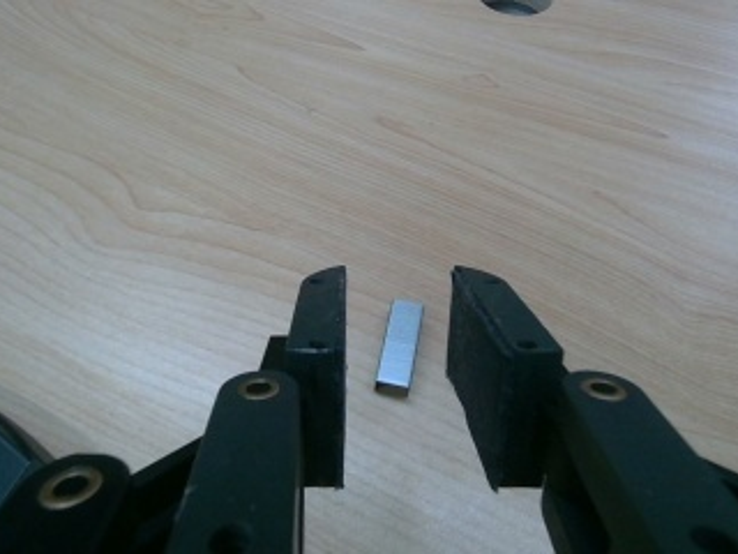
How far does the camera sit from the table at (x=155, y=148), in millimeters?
252 mm
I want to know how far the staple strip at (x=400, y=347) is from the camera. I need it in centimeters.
18.6 cm
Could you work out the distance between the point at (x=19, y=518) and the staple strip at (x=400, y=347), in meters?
0.143 m
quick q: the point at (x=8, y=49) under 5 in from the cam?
No
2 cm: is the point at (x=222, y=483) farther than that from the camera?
Yes
